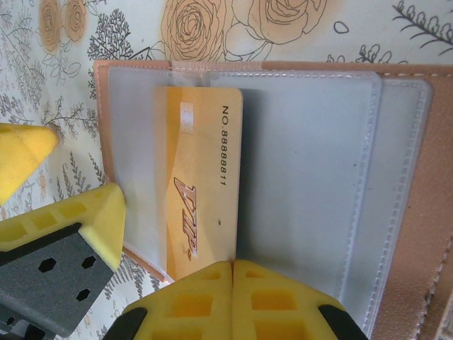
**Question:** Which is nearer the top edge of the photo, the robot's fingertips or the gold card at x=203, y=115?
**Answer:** The gold card at x=203, y=115 is closer to the top edge than the robot's fingertips.

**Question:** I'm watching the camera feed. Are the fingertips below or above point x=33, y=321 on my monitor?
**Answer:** The fingertips appear above point x=33, y=321 in the photo.

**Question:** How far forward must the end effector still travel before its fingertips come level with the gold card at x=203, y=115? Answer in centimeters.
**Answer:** Still 2.3cm.

